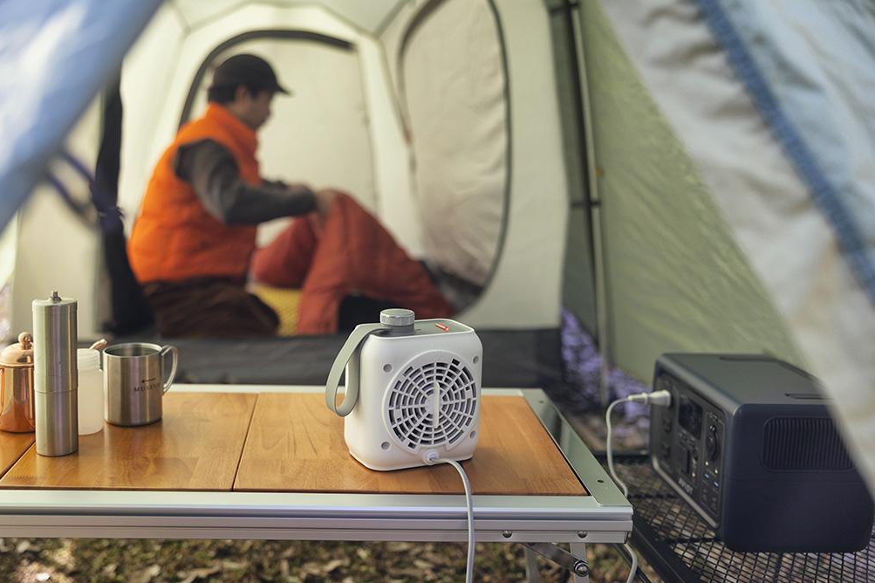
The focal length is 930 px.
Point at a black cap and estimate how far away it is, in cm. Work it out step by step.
Pixel: (247, 73)
Edges: (215, 69), (289, 91)
Size in the image = sqrt((289 - 215)**2 + (91 - 69)**2) = 77 px
Physical size ~ 26.9 cm
Distance = focal length * physical size / size in the image = 930 * 26.9 / 77 = 324.9 cm
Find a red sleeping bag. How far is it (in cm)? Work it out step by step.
Pixel: (345, 267)
Edges: (257, 252), (444, 298)
Size in the image = sqrt((444 - 257)**2 + (298 - 252)**2) = 193 px
Physical size ~ 67.5 cm
Distance = focal length * physical size / size in the image = 930 * 67.5 / 193 = 325.3 cm
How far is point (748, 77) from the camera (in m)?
1.462
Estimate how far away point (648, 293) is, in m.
3.155
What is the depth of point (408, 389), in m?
1.576
